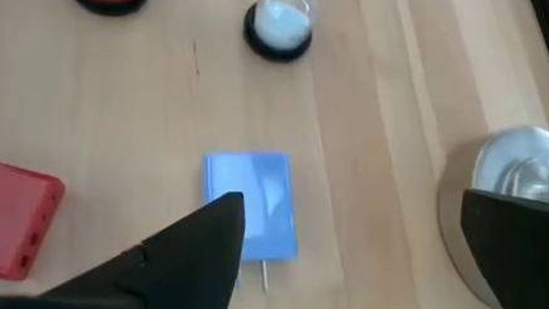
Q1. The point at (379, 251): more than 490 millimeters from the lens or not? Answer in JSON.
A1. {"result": false}

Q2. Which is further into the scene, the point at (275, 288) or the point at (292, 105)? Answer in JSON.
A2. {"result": "point at (292, 105)"}

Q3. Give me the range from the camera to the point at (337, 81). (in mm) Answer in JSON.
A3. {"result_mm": 281}

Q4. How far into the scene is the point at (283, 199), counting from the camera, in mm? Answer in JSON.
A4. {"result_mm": 217}

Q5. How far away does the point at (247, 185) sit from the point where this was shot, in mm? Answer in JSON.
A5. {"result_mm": 214}

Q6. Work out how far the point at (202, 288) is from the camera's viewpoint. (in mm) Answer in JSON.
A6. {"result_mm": 81}

